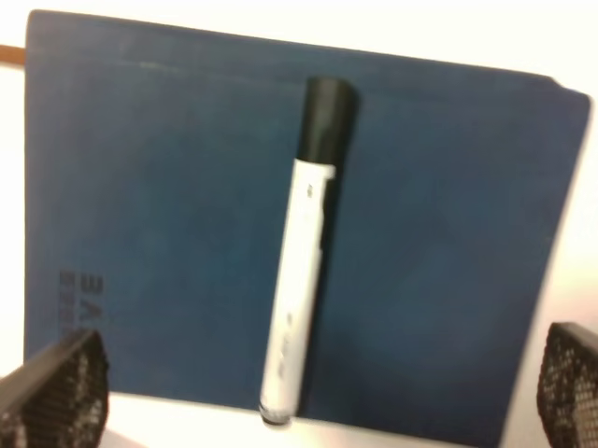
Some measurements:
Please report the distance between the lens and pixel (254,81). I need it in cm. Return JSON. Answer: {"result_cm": 21.5}
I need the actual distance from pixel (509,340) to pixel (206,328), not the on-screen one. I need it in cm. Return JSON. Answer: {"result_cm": 12.7}
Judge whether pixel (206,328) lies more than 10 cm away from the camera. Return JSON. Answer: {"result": true}
